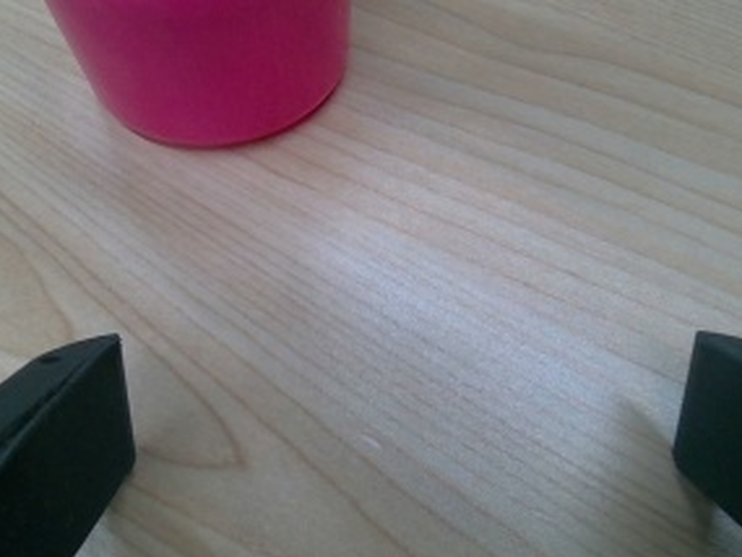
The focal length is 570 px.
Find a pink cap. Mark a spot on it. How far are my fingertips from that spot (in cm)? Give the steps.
Where the fingertips would meet: pixel (389, 355), depth ≈ 11.2 cm
Pink cap: pixel (209, 71), depth ≈ 10.7 cm
Forward = object depth − fingertip depth = 10.7 − 11.2 = -0.5 cm
Right of the fingertips ≈ -3.5 cm
Down from the fingertips ≈ -5.4 cm
Straight-line distance = √(forward² + right² + down²) = √((-0.5)² + (-3.5)² + (-5.4)²) = 6.5 cm
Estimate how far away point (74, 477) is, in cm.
6.9
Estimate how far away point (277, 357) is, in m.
0.105
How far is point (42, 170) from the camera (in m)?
0.126
